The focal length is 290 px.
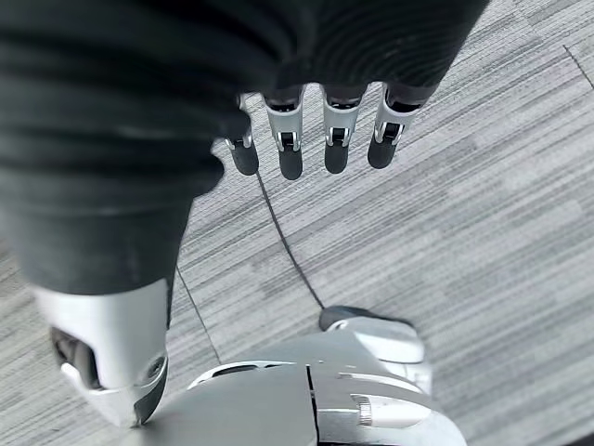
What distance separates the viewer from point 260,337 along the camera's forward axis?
0.62m

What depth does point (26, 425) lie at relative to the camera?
2.352ft

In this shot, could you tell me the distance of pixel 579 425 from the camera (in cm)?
49.5

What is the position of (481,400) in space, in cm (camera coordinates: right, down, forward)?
(36.3, 30.0, 52.8)

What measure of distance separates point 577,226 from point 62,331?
74.1 centimetres

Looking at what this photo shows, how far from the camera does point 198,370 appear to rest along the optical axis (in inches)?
25.13

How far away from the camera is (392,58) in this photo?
3.02 inches

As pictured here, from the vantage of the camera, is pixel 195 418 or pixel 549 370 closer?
pixel 195 418

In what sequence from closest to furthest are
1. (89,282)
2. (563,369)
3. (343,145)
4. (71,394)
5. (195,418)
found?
(89,282)
(195,418)
(343,145)
(563,369)
(71,394)

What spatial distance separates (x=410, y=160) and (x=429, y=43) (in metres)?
0.57

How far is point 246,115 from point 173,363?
0.70 m

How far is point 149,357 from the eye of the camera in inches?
3.15

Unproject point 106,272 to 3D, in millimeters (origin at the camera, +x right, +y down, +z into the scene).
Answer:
(-36, 7, 60)

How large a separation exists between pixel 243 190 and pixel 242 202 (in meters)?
0.03

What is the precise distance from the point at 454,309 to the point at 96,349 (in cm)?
61.3

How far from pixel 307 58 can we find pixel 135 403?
107mm

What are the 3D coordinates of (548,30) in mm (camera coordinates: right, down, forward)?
(519, -399, 553)

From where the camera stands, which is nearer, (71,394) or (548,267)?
(548,267)

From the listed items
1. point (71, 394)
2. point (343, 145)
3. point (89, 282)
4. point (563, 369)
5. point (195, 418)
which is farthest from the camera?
point (71, 394)

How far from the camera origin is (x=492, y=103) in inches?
22.18

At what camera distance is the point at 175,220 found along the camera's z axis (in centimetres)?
6.6

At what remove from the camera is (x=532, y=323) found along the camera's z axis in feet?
1.72

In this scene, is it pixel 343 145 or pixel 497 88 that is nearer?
pixel 343 145
